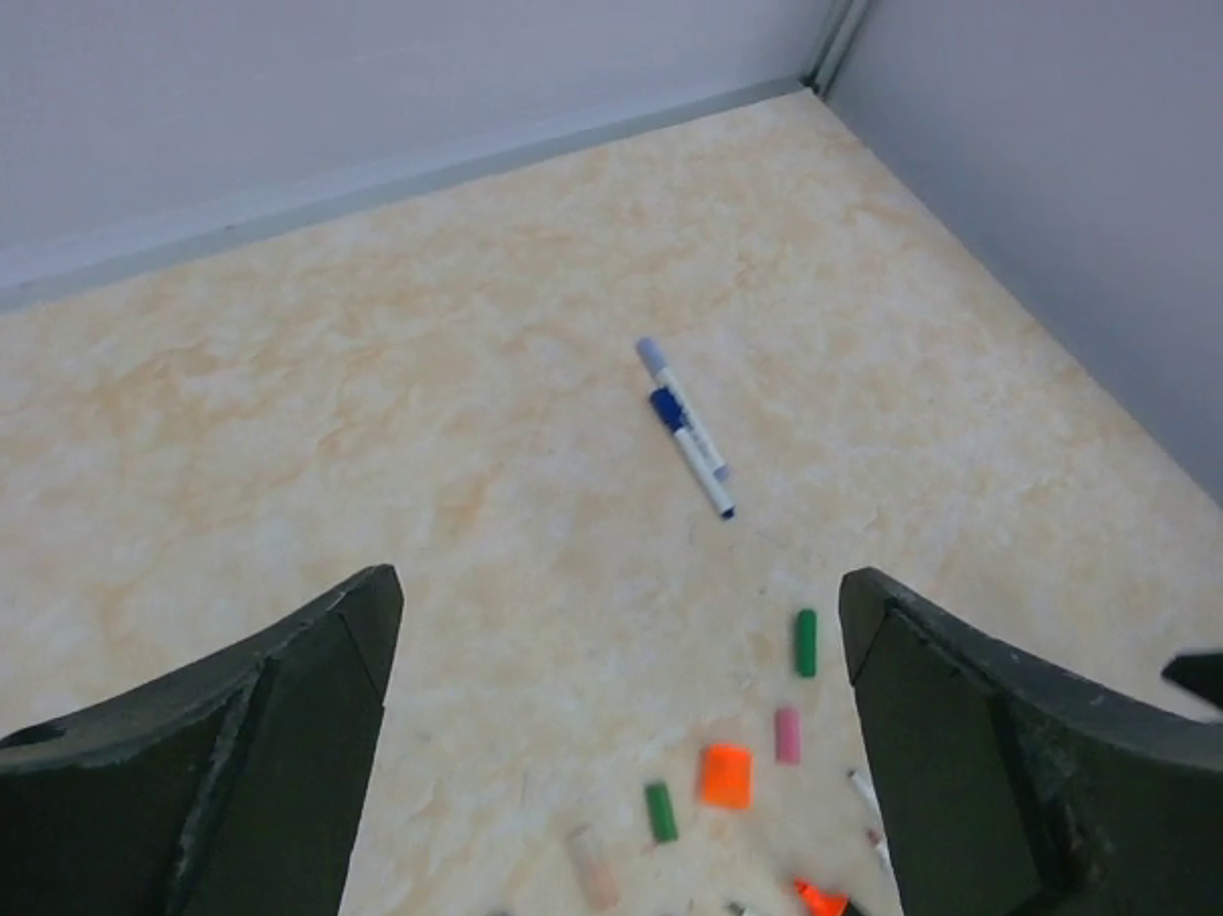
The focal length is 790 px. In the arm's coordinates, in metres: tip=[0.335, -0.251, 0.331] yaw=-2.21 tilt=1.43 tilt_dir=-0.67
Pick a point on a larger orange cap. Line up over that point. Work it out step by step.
Larger orange cap: pixel (825, 908)
Where the gripper would land: (511, 834)
Gap right in the picture ≈ 0.168 m
Gap up in the picture ≈ -0.032 m
Picture right, in the arm's axes = (cos(yaw), sin(yaw)) = (cos(-2.21), sin(-2.21)) = (-0.597, -0.803)
Picture up, in the arm's axes = (-sin(yaw), cos(yaw)) = (0.803, -0.597)
Move = gap right × picture right + gap up × picture up = 0.168 × (-0.597, -0.803) + (-0.032) × (0.803, -0.597) = (-0.126, -0.116) m
New position = tip + move = (0.335, -0.251) + (-0.126, -0.116) = (0.209, -0.367) m
Distance to move = √((-0.126)² + (-0.116)²) = 0.171 m
Lined up before moving (within 0.02 m)? 0.171 ≥ 0.02, so no
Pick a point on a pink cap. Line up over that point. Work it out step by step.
Pink cap: pixel (785, 718)
Where the gripper would land: (511, 834)
Gap right in the picture ≈ 0.158 m
Gap up in the picture ≈ 0.070 m
Picture right, in the arm's axes = (cos(yaw), sin(yaw)) = (cos(-2.21), sin(-2.21)) = (-0.597, -0.803)
Picture up, in the arm's axes = (-sin(yaw), cos(yaw)) = (0.803, -0.597)
Move = gap right × picture right + gap up × picture up = 0.158 × (-0.597, -0.803) + 0.070 × (0.803, -0.597) = (-0.038, -0.169) m
New position = tip + move = (0.335, -0.251) + (-0.038, -0.169) = (0.297, -0.420) m
Distance to move = √((-0.038)² + (-0.169)²) = 0.173 m
Lined up before moving (within 0.02 m)? 0.173 ≥ 0.02, so no
